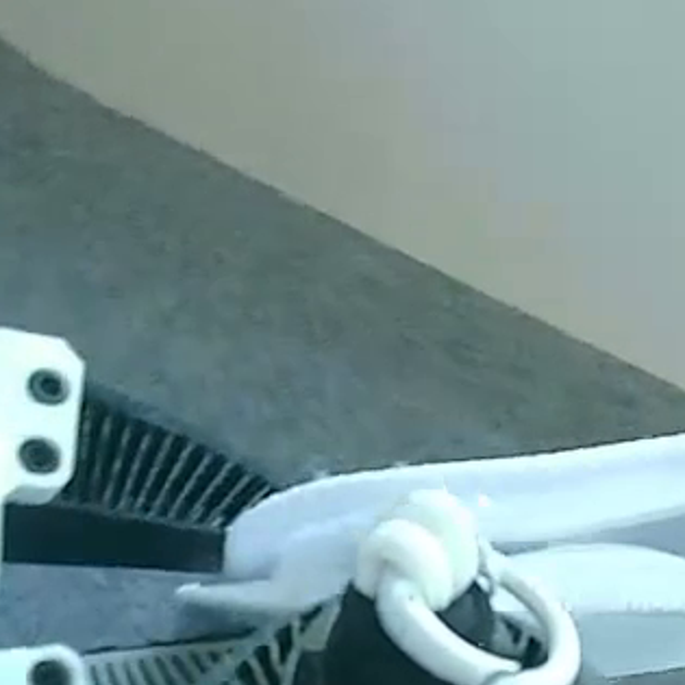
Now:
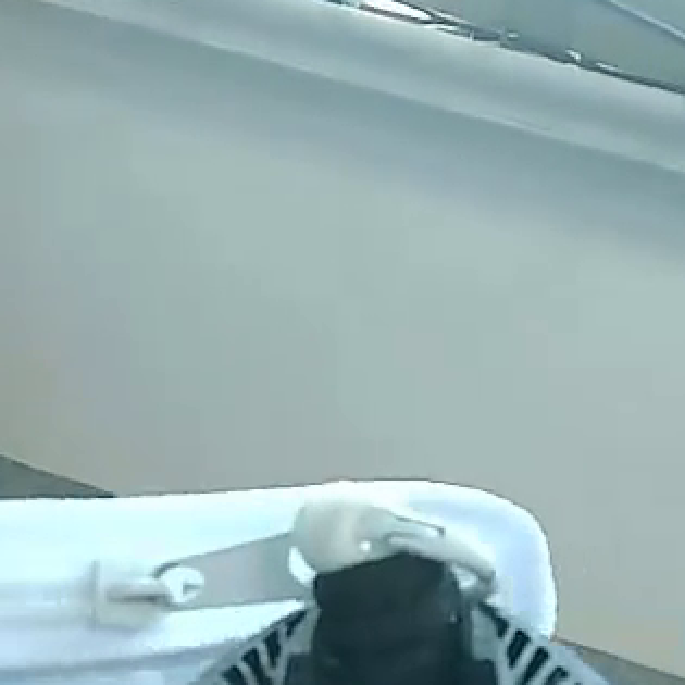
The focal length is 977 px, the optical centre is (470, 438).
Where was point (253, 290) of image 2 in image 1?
[668, 88]
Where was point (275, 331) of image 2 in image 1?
[683, 135]
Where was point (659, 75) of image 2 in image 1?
out of view
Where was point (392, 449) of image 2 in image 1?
out of view
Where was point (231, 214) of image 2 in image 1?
[659, 4]
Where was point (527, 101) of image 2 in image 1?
out of view
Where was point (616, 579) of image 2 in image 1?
out of view
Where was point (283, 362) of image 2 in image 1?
out of view
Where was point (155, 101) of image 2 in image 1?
out of view
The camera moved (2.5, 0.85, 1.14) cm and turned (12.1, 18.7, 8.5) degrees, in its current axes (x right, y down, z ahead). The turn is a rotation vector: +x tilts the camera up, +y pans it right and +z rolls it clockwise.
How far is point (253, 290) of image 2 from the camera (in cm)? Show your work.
In image 1: (668, 88)
Lens distortion: small
Without the rotation = (668, 88) rotated by (-12.1, -18.7, -8.5) degrees = (308, 309)
Parallax in x = 308 - 253 = 55 px
Pixels from centre = 308 - 470 = -162 px
Depth = (focal length * move right - pixels from centre * move ahead) / parallax = (977 * 2.5 - (-162) * 1.14) / 55 = (2442.5 - (-184.68)) / 55 = 2627.18 / 55 = 47.8 cm
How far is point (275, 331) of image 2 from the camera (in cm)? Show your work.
In image 1: (683, 135)
Lens distortion: small
Without the rotation = (683, 135) rotated by (-12.1, -18.7, -8.5) degrees = (329, 350)
Parallax in x = 329 - 275 = 54 px
Pixels from centre = 329 - 470 = -141 px
Depth = (focal length * move right - pixels from centre * move ahead) / parallax = (977 * 2.5 - (-141) * 1.14) / 54 = (2442.5 - (-160.74)) / 54 = 2603.24 / 54 = 48.2 cm
